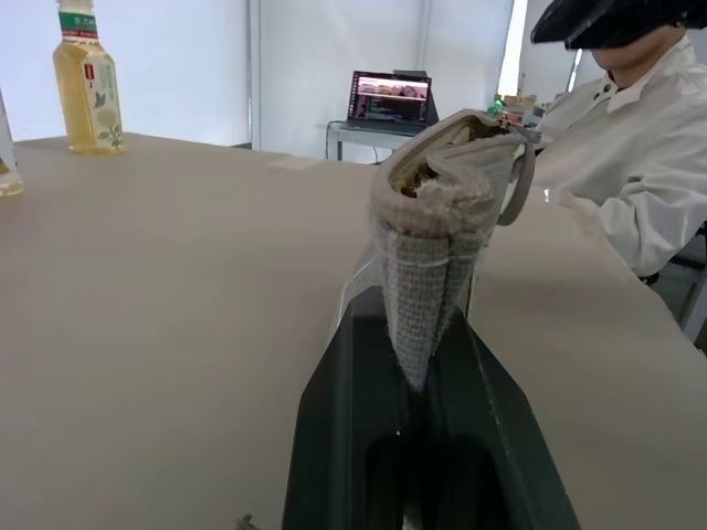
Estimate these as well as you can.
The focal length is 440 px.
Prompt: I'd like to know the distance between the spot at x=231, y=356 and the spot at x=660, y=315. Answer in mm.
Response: 260 millimetres.

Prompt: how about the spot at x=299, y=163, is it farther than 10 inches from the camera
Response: Yep.

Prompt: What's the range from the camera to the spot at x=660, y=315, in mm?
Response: 273 millimetres.

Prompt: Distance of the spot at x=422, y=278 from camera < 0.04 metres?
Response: Nope.

